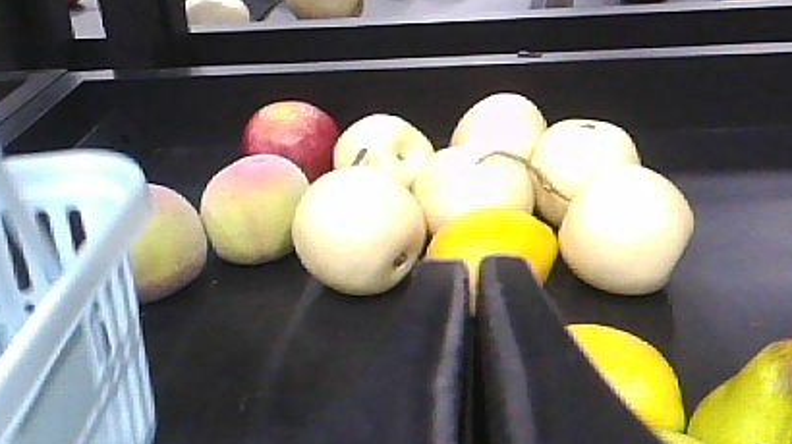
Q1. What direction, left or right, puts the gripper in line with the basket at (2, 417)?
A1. left

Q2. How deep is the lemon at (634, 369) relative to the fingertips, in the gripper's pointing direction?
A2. ~27.3 centimeters

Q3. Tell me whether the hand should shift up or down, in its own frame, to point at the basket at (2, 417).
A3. down

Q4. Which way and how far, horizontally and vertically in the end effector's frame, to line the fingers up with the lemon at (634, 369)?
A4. 8.2 centimeters to the right and 21.4 centimeters down

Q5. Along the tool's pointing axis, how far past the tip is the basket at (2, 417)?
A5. ~15.9 centimeters

